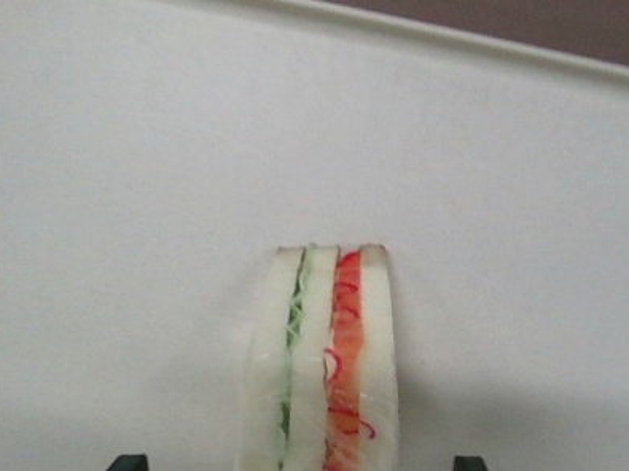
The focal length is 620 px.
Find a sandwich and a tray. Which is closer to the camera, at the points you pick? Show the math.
Sandwich: at (316, 427), depth ~ 19.7 cm
Tray: at (77, 204), depth ~ 25.9 cm
Depths: 19.7 < 25.9
Answer: sandwich
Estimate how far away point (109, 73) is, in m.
0.26
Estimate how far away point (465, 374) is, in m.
0.27
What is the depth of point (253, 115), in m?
0.26
